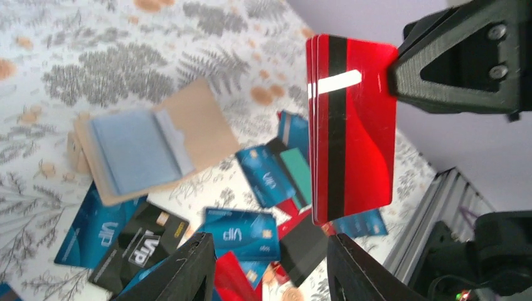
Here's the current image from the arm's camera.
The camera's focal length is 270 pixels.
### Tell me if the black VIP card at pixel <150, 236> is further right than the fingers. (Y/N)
N

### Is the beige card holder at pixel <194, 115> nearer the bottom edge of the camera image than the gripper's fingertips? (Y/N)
N.

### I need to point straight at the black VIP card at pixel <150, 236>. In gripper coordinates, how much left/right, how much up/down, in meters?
The alignment correction needed for the black VIP card at pixel <150, 236> in the tool frame is 0.119 m to the left and 0.119 m down.

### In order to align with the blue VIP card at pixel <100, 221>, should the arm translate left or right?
It's left for the blue VIP card at pixel <100, 221>.

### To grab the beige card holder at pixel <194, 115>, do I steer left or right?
The answer is left.

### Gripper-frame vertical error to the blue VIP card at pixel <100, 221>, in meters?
The TCP, moving up or down in the gripper's frame to center on the blue VIP card at pixel <100, 221>, needs to go 0.097 m down.

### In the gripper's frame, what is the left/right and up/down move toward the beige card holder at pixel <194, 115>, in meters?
The sideways and vertical offset from the gripper's axis to the beige card holder at pixel <194, 115> is 0.091 m to the left and 0.028 m down.

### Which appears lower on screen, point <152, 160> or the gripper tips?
The gripper tips are lower in the image.

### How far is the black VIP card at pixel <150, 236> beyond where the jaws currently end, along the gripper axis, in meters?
That'd be 0.132 m.

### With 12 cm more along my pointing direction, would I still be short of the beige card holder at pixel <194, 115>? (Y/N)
Y

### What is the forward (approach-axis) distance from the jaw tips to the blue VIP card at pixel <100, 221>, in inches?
Roughly 5.0 in ahead of the tips.

